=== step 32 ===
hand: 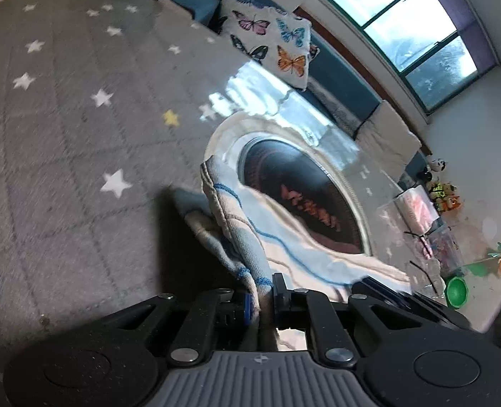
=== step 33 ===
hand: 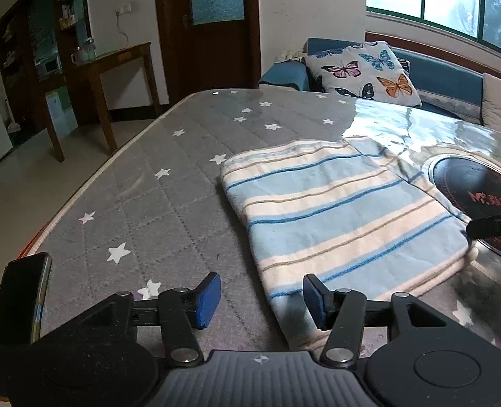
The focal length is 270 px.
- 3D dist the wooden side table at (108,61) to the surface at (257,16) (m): 1.13
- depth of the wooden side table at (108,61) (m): 1.52
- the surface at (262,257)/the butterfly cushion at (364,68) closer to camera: surface at (262,257)
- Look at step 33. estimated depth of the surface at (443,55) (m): 1.55
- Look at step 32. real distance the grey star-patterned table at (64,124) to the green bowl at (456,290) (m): 2.34
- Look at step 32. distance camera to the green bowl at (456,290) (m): 1.53
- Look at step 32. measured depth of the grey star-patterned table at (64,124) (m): 0.17
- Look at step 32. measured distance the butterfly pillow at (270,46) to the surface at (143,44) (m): 1.22
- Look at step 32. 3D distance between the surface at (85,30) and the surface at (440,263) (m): 2.30
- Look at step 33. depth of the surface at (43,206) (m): 1.47
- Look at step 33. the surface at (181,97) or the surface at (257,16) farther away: surface at (181,97)
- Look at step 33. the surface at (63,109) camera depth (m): 3.13
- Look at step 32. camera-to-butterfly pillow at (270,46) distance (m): 1.29
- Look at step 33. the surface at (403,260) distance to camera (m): 0.19
